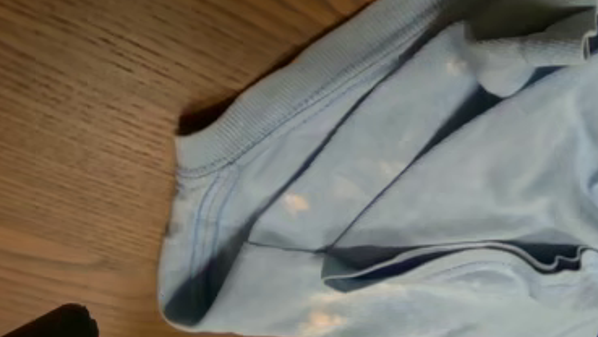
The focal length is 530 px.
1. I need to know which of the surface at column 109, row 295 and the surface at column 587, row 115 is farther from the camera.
surface at column 109, row 295
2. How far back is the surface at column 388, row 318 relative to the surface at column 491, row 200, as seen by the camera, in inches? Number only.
2.0
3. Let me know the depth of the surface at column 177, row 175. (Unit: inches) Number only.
8.1
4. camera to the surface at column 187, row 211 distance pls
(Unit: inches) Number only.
8.6
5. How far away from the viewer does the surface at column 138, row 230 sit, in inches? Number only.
9.1
